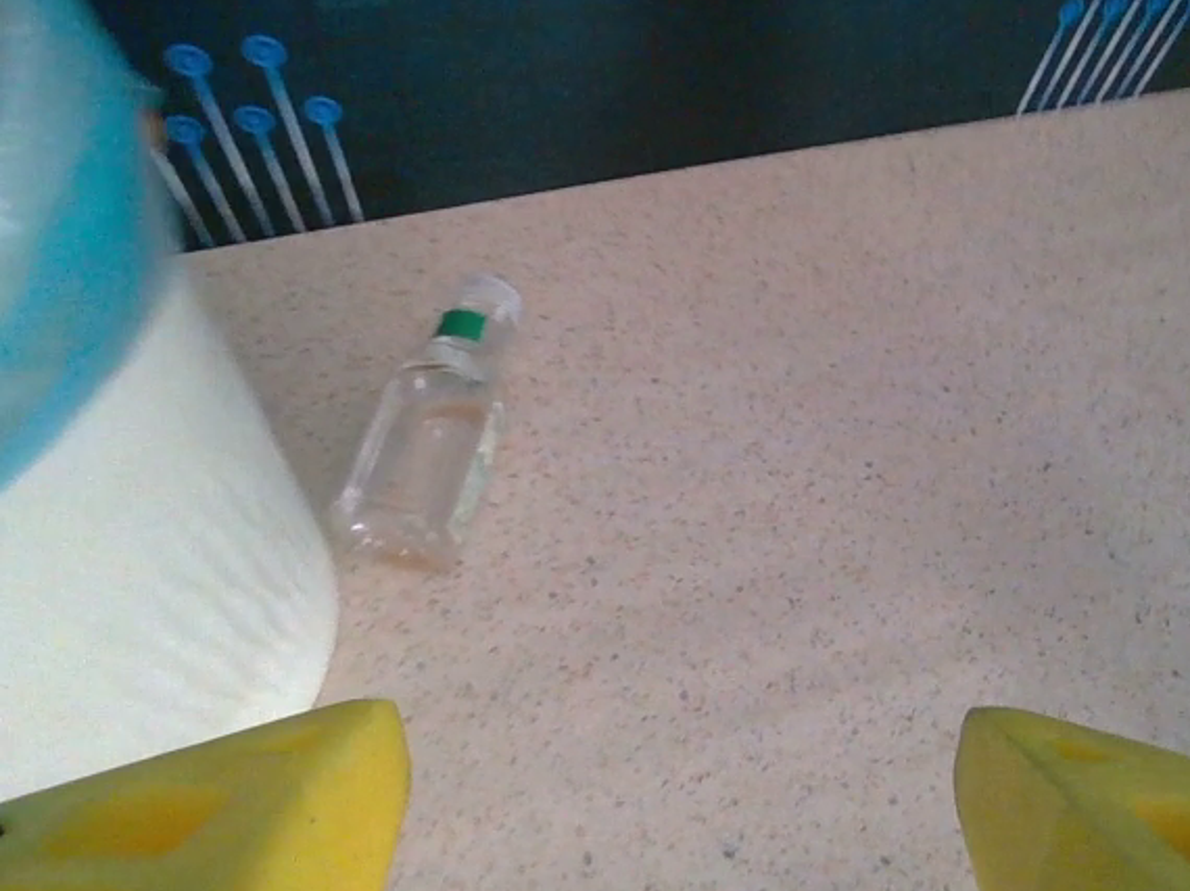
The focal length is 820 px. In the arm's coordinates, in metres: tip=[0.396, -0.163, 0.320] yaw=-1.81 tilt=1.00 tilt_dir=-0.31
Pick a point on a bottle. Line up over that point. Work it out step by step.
Bottle: at (410, 497)
Where the gripper would land: (607, 872)
Gap right in the image ≈ -0.109 m
Gap up in the image ≈ 0.168 m
Image right, in the arm's axes = (cos(yaw), sin(yaw)) = (cos(-1.81), sin(-1.81)) = (-0.237, -0.972)
Image up, in the arm's axes = (-sin(yaw), cos(yaw)) = (0.972, -0.237)
Move = gap right * image right + gap up * image up = -0.109 * (-0.237, -0.972) + 0.168 * (0.972, -0.237) = (0.189, 0.066) m
Goal = tip + move = (0.396, -0.163) + (0.189, 0.066) = (0.585, -0.097) m
Distance to move = sqrt(0.189^2 + 0.066^2) = 0.200 m
Lined up before moving (within 0.02 m)? 0.200 >= 0.02, so no
